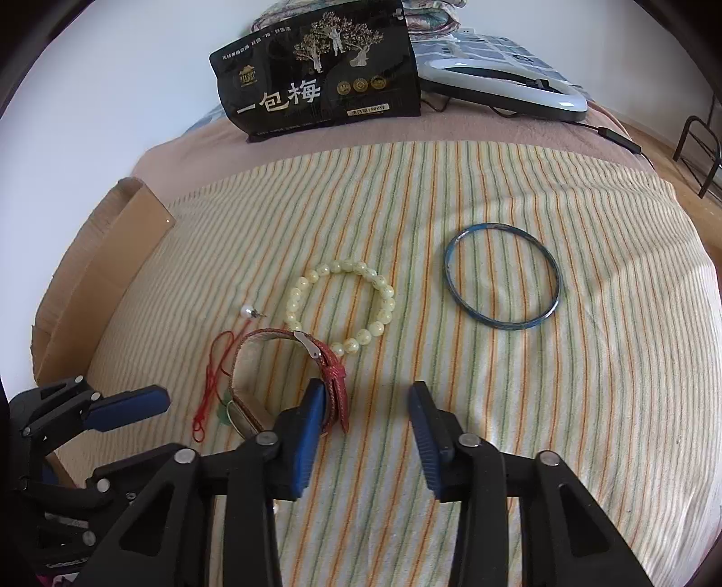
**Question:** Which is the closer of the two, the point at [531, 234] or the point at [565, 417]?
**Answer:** The point at [565, 417] is closest.

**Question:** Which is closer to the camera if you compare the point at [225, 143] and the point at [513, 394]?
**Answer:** The point at [513, 394] is nearer the lens.

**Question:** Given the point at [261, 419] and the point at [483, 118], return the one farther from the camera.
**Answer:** The point at [483, 118], by depth.

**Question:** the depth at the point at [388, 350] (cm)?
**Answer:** I'd estimate 13.6 cm.

